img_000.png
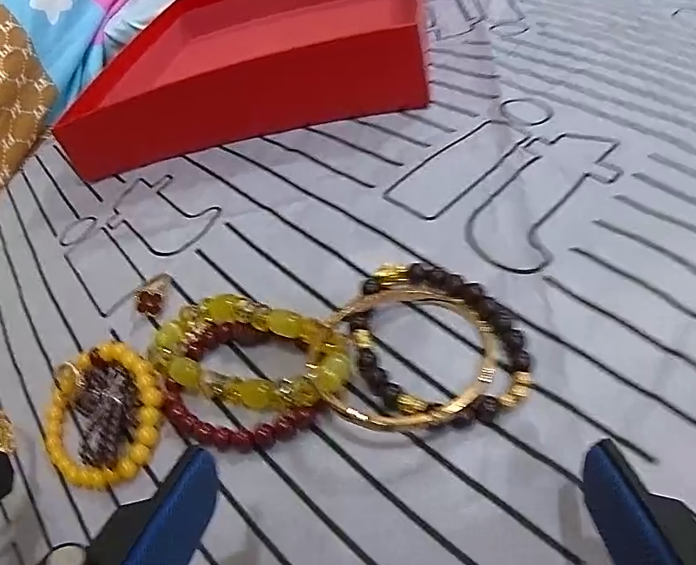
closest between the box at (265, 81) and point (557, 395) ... point (557, 395)
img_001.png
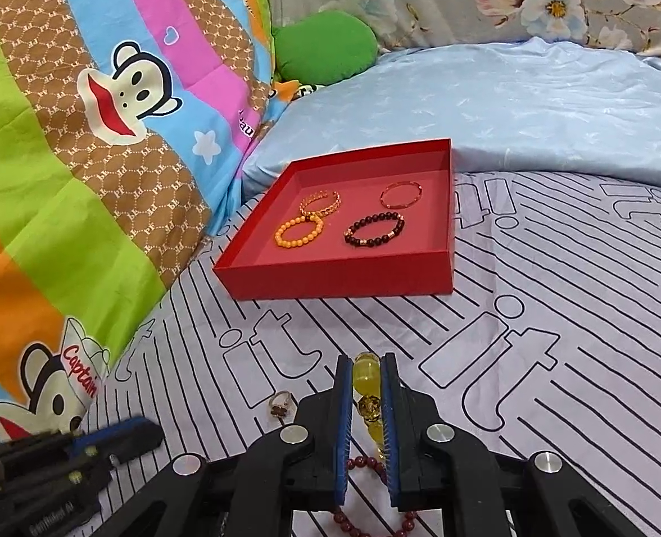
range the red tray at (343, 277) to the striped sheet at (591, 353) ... 21.8 centimetres
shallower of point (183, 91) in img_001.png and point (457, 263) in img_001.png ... point (457, 263) in img_001.png
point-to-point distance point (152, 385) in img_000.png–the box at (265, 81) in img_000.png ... 16.8 centimetres
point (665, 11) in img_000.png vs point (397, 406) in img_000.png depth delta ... 14.9 centimetres
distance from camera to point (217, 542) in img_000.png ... 14.5 centimetres
